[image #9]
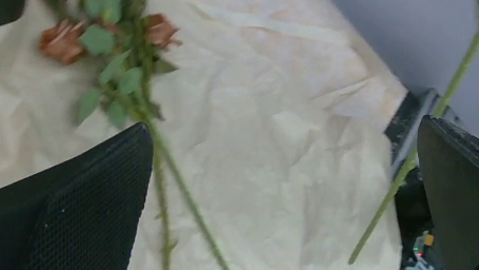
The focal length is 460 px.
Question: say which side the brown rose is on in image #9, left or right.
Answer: left

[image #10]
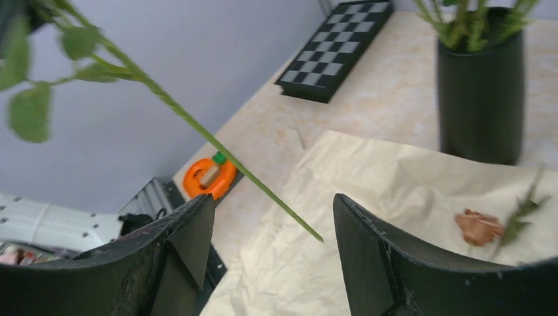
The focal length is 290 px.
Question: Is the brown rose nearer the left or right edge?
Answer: right

